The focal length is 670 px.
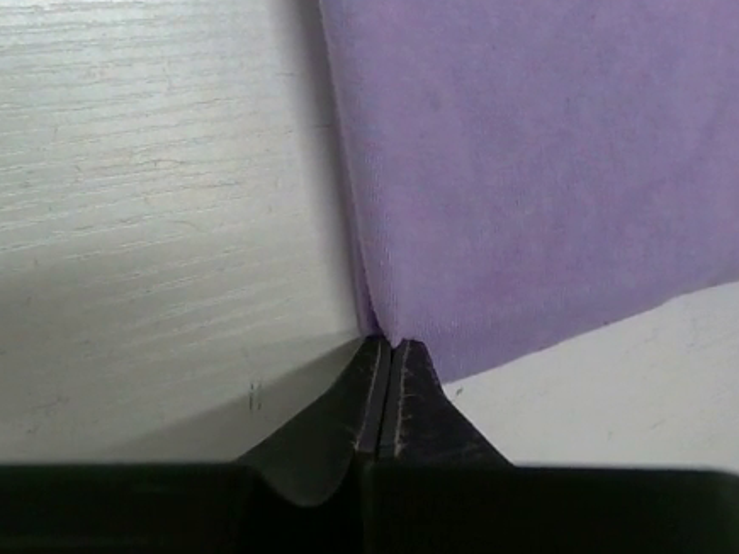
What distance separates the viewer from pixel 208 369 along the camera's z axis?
13.2 cm

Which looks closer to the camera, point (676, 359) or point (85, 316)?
point (85, 316)

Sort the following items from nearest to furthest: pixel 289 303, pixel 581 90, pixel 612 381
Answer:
pixel 289 303
pixel 581 90
pixel 612 381

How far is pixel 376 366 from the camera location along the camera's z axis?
123mm

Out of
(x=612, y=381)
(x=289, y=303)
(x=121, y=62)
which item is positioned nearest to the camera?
(x=121, y=62)

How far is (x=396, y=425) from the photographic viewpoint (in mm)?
93

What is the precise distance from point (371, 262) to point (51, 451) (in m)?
0.069

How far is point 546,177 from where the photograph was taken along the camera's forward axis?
6.32 inches

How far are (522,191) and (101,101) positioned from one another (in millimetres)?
92

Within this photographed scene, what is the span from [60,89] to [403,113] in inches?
2.51

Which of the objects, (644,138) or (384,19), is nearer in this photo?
(384,19)

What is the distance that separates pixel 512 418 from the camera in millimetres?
173

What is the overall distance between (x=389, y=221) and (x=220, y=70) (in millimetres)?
45

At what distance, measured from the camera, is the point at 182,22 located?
0.120 m

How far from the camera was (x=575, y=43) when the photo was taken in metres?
0.159

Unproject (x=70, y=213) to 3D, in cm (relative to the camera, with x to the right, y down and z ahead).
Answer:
(-5.0, -1.1, 11.6)

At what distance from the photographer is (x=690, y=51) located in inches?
7.05

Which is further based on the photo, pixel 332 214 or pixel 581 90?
pixel 581 90

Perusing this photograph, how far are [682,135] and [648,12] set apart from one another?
0.116ft

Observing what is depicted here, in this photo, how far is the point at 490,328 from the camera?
0.160m

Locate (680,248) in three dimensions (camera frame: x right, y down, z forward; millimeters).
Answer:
(91, -8, 189)

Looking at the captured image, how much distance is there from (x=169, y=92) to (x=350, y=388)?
0.200ft

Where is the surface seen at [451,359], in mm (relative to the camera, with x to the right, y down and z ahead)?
(20, 20, 157)
